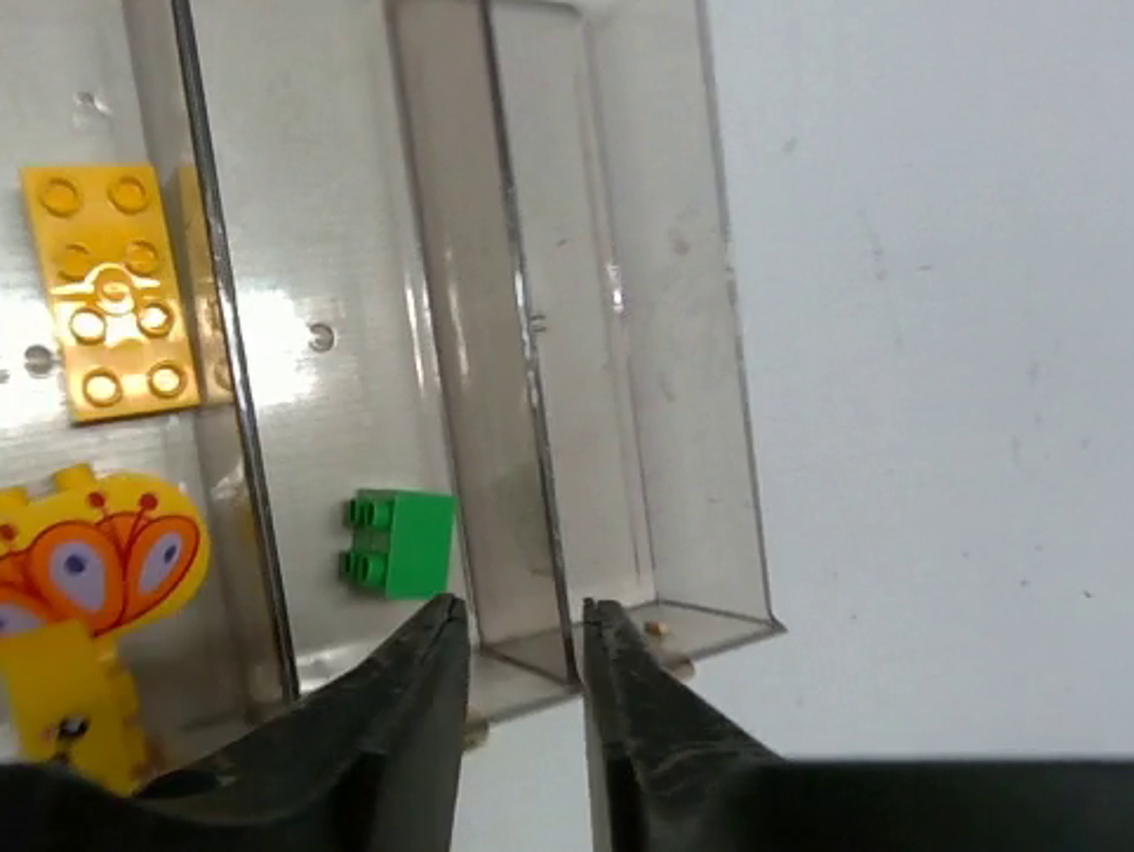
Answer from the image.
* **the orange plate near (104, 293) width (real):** 0.032 meters
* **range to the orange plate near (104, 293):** 0.234 meters
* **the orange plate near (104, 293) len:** 0.063 meters
